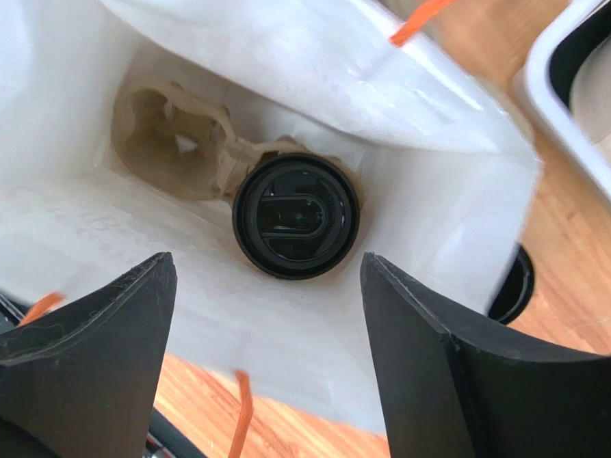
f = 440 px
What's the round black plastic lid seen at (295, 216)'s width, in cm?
Something like 8.6cm.
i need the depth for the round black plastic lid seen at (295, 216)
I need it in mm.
300mm.
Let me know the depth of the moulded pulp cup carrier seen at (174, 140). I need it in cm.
Estimated at 39.9cm.
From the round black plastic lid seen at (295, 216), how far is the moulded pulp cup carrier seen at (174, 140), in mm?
Approximately 158mm.
